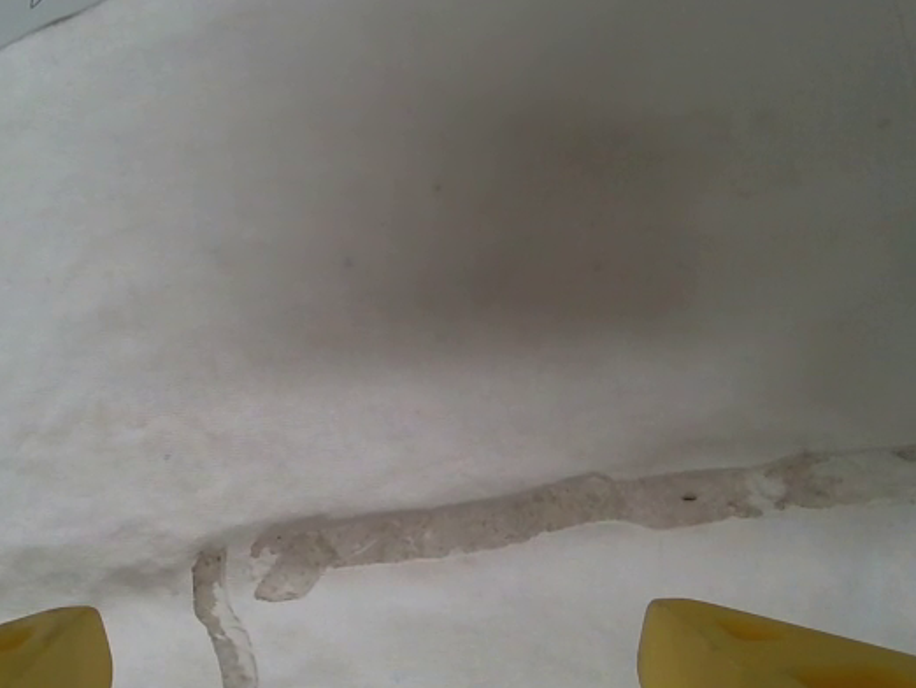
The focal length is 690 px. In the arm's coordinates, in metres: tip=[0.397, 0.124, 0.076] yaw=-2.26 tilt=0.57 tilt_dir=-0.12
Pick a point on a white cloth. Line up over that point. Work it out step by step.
White cloth: at (288, 236)
Spot straight below the gripper: (462, 543)
Error right in the picture ≈ -0.039 m
Error up in the picture ≈ 0.071 m
Picture right, in the arm's axes = (cos(yaw), sin(yaw)) = (cos(-2.26), sin(-2.26)) = (-0.636, -0.772)
Picture up, in the arm's axes = (-sin(yaw), cos(yaw)) = (0.772, -0.636)
Move = error right · picture right + error up · picture up = -0.039 · (-0.636, -0.772) + 0.071 · (0.772, -0.636) = (0.080, -0.015) m
Goal = tip + move = (0.397, 0.124) + (0.080, -0.015) = (0.477, 0.109) m
Distance to move = √(0.080² + (-0.015)²) = 0.081 m
Already lined up (within 0.02 m)? 0.081 ≥ 0.02, so no
